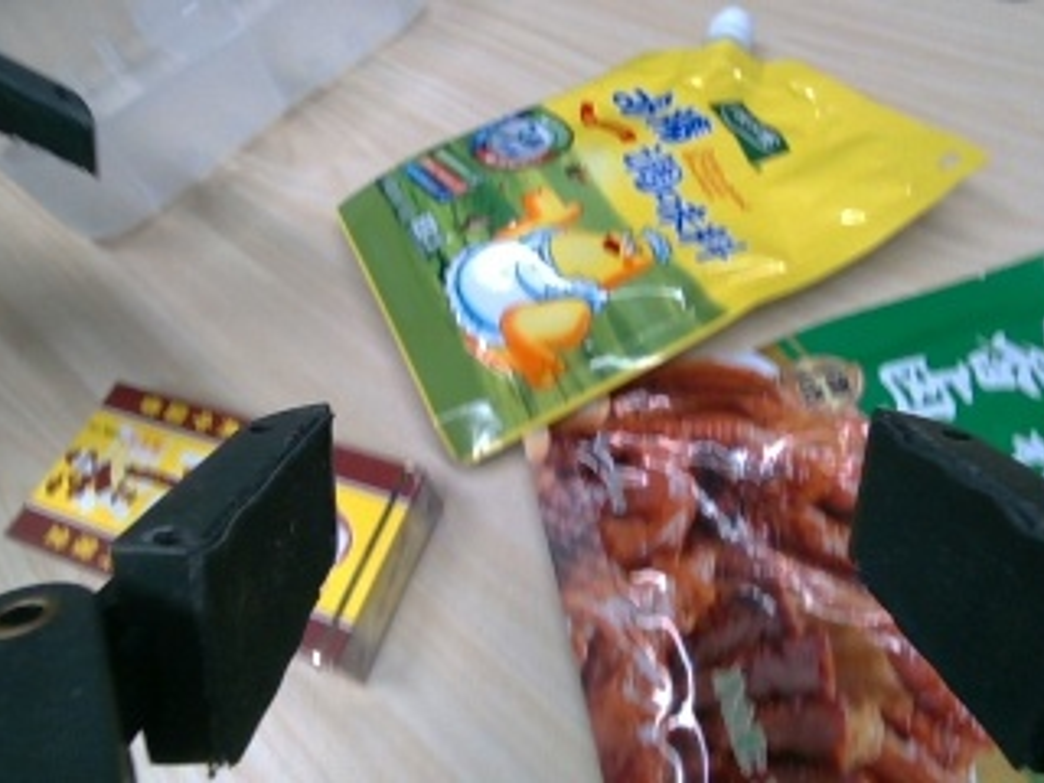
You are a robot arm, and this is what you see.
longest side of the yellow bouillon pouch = 20.2 cm
